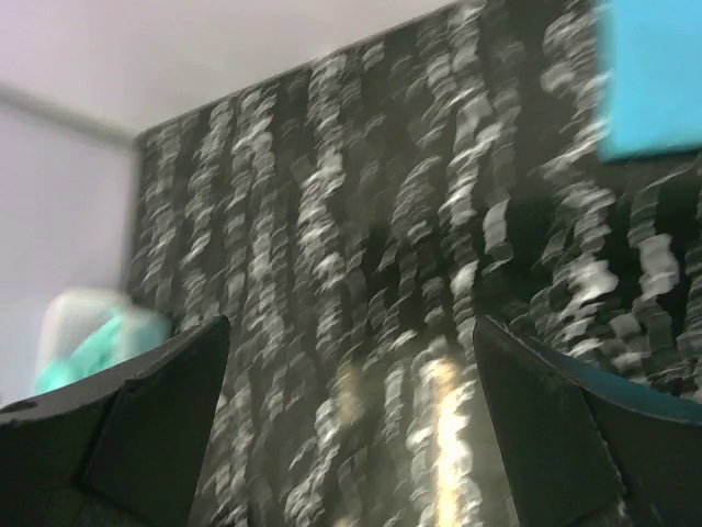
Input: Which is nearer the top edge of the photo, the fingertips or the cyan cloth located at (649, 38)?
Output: the cyan cloth located at (649, 38)
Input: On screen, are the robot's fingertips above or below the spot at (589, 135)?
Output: below
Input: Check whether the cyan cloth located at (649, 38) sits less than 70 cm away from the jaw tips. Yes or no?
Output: yes
